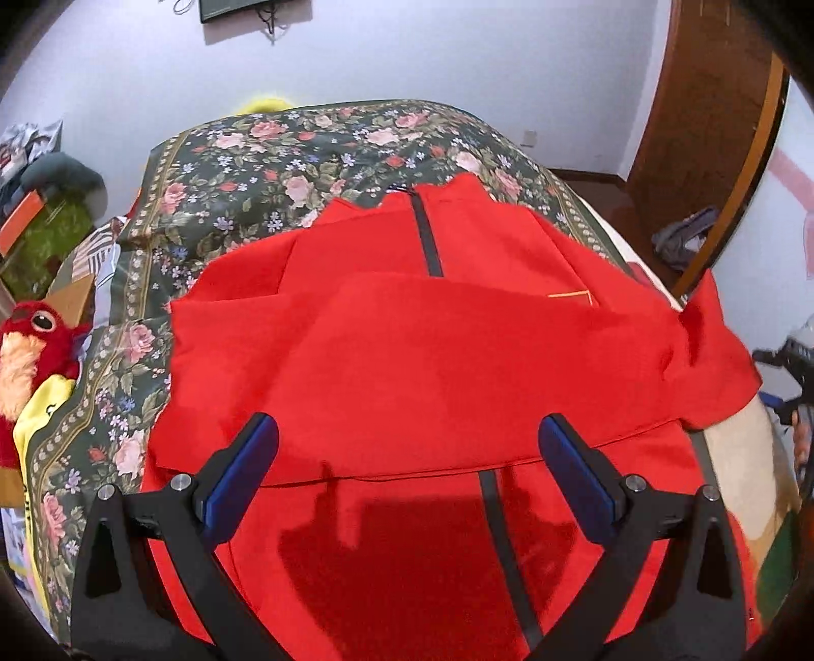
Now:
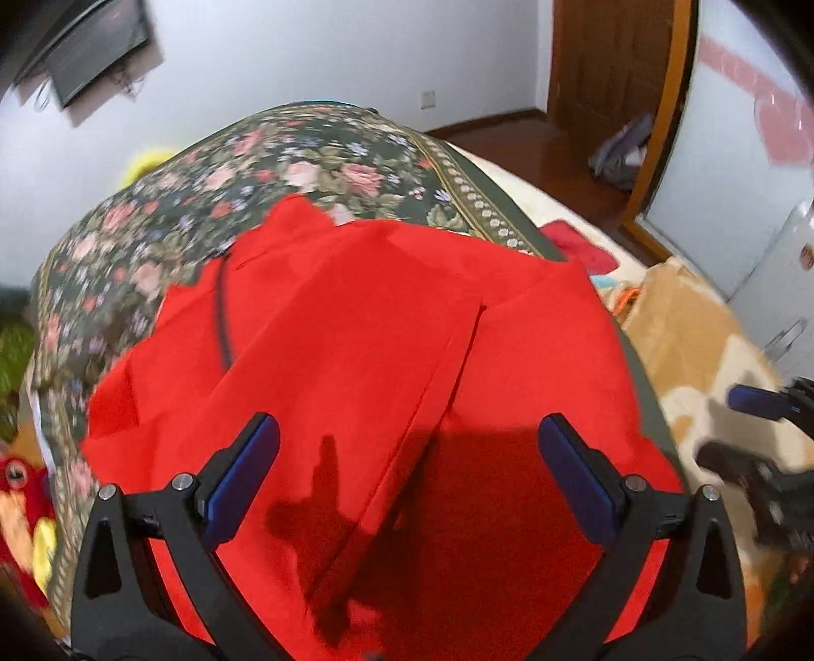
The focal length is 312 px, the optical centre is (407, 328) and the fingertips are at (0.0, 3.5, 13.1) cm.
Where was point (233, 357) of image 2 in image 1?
[437, 261]
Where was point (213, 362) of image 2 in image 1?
[415, 262]
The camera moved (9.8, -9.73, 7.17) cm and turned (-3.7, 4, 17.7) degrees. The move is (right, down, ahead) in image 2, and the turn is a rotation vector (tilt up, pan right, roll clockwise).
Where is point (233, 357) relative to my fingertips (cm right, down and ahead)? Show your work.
Same point in image 1: (437, 261)
Lens distortion: too large to triangulate
Estimated depth ~ 18.0 cm
Right of the camera ~ -11.3 cm
Down from the camera ~ 1.9 cm
Offset = (right, down, depth) - fingertips = (-11.3, 1.9, 18.0) - (0.0, 3.5, 13.1) = (-11.3, -1.6, 4.9) cm
Between the fingers? no
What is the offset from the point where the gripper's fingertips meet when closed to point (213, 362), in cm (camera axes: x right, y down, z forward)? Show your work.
Same point in image 1: (415, 262)
Lens distortion: too large to triangulate
Estimated depth ~ 18.1 cm
Right of the camera ~ -13.1 cm
Down from the camera ~ 2.3 cm
Offset = (right, down, depth) - fingertips = (-13.1, 2.3, 18.1) - (0.0, 3.5, 13.1) = (-13.1, -1.2, 5.0) cm
Between the fingers? no
